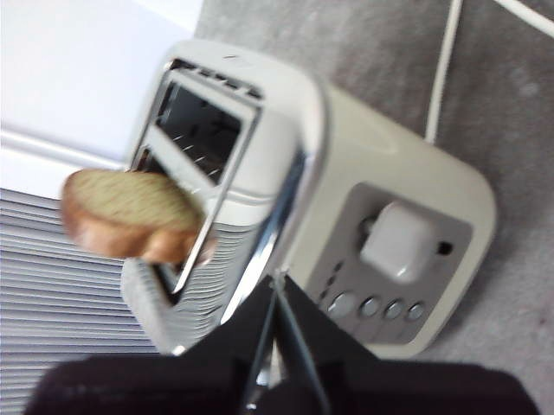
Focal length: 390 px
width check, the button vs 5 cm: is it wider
no
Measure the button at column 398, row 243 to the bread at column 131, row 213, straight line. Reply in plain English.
Somewhere around 14.7 cm.
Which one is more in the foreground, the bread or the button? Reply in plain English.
I'd say the button.
